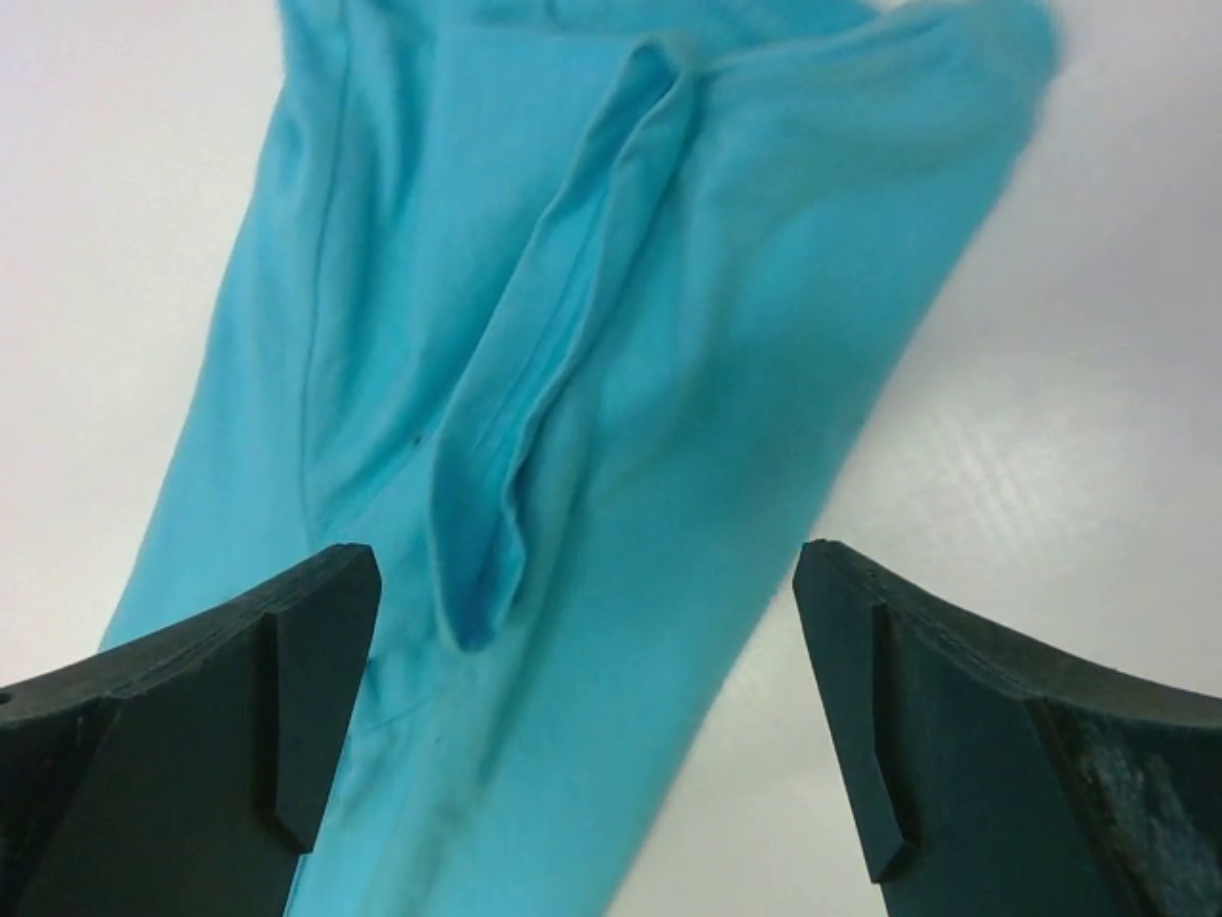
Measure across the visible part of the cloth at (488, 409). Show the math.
Actual size ≈ 19.8 cm
Edges: (211, 333), (822, 502)
Size in the image = √((822 - 211)² + (502 - 333)²) = 634 px
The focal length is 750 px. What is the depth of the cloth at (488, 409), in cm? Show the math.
Depth = focal length · actual size / size in the image = 750 · 19.8 / 634 = 23.4 cm
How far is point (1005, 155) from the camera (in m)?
0.18
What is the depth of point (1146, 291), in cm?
18.4
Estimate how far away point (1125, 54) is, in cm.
17.6
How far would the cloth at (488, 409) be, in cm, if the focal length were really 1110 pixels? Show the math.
Depth = focal length · actual size / size in the image = 1110 · 19.8 / 634 = 34.7 cm
